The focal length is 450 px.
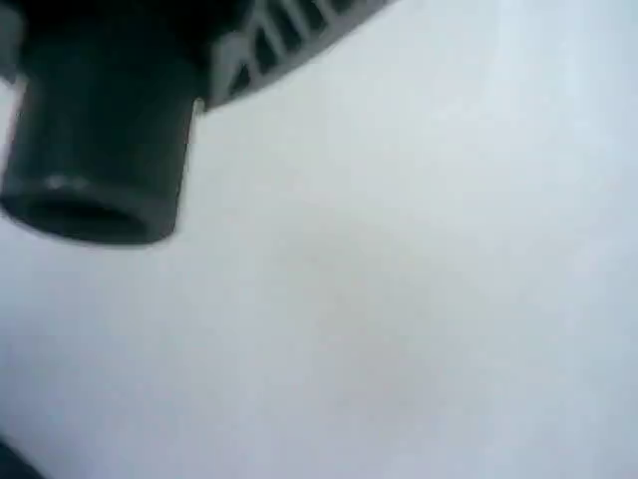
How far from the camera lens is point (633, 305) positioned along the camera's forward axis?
0.163m

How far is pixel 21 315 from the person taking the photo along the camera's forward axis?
0.239m

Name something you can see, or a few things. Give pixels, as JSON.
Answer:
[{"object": "black sleeve", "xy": [95, 150]}]

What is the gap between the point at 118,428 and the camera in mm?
233

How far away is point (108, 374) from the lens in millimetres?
230
